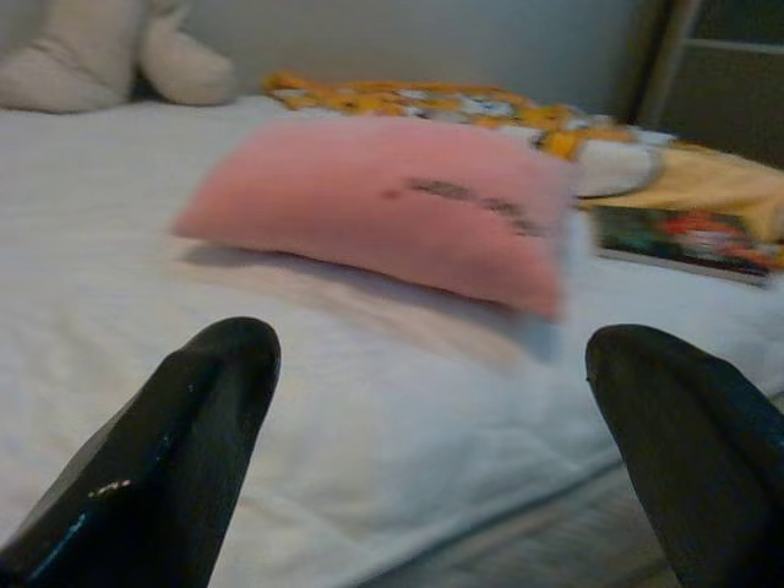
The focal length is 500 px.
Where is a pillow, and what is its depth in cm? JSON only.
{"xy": [379, 201], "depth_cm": 43.2}
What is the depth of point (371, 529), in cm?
32.9
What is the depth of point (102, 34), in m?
0.968
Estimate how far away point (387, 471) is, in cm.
34.6
